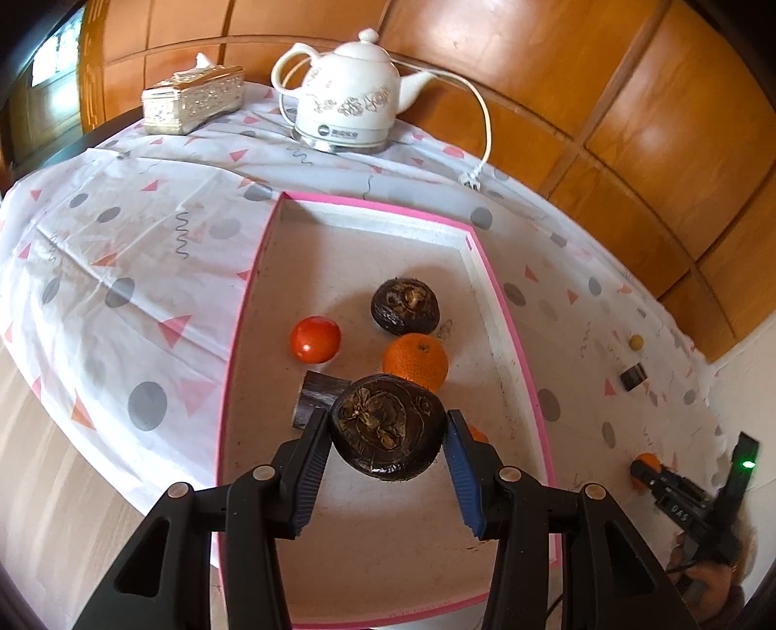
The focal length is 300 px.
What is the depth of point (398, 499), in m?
0.151
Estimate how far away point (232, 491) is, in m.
0.064
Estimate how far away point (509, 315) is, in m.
0.220
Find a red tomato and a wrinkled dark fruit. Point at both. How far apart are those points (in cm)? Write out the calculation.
Red tomato: pixel (315, 339), depth: about 16.6 cm
Wrinkled dark fruit: pixel (405, 306), depth: about 19.6 cm
Offset in the image plane: about 5.7 cm
Depth offset = 19.6 - 16.6 = 3.0 cm
Straight-line distance = sqrt(offset in the image plane^2 + depth offset^2) = sqrt(5.7^2 + 3.0^2) = 6.4 cm
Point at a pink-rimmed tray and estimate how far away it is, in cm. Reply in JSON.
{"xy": [252, 290], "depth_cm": 17.3}
